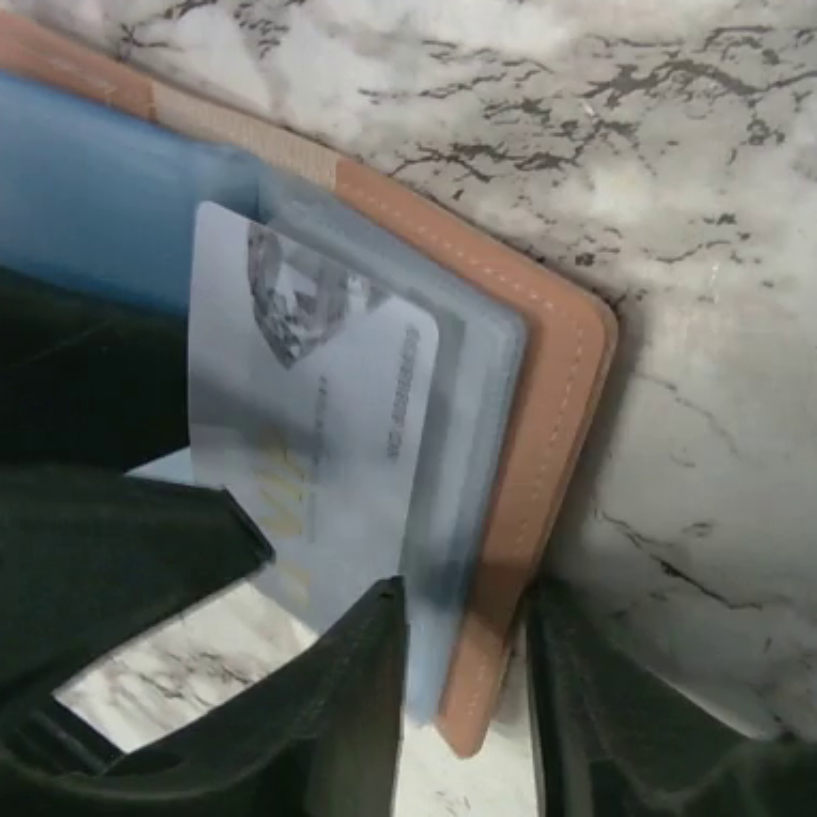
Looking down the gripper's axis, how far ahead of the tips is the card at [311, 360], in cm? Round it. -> 3 cm
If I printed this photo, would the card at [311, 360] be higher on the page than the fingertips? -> Yes
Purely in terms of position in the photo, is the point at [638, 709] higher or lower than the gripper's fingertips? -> Lower
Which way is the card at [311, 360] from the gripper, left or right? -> Left
